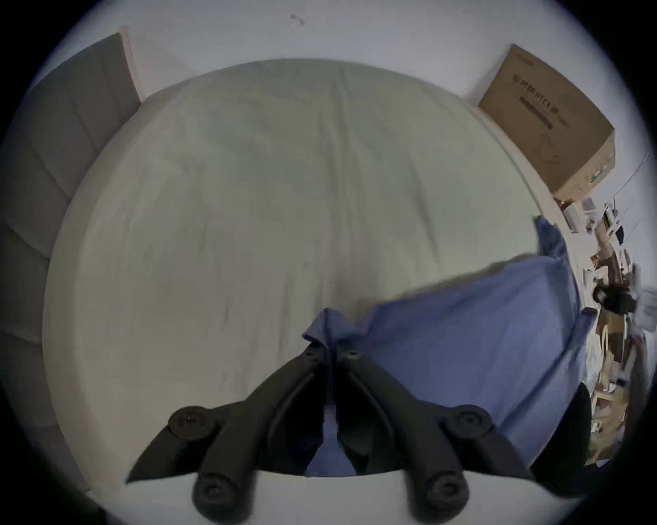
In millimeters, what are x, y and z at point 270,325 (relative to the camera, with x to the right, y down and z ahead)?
(-40, 42, 124)

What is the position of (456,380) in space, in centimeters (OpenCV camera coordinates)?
(12.7, 11.7, 14.3)

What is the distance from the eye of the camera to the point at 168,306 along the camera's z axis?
0.115m

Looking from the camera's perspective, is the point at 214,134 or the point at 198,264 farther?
the point at 214,134

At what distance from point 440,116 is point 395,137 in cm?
24.7

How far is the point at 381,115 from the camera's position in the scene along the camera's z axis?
253 millimetres

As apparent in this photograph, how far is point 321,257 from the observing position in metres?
0.147

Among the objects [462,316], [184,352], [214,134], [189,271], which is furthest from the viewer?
[214,134]

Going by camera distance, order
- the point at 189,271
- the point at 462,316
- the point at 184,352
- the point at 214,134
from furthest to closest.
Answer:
the point at 214,134 > the point at 462,316 > the point at 189,271 > the point at 184,352

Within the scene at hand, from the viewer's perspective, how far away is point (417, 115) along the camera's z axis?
282mm

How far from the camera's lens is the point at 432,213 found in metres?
0.182

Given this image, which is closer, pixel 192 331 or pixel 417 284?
pixel 192 331

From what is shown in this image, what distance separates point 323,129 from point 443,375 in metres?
0.309

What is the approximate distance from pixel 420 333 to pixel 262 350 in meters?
0.129

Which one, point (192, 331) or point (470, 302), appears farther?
point (470, 302)

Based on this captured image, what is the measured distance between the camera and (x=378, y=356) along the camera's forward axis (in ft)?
0.487

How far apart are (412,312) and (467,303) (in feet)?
0.228

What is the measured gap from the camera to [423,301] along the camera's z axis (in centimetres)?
14.7

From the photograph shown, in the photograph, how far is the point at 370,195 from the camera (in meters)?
0.176

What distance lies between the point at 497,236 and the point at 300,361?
0.272 m

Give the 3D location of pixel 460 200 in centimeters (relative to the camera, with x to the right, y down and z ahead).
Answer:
(16.4, -7.9, 20.0)

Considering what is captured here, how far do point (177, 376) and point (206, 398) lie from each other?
0.028 metres

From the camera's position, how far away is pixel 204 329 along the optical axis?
115mm
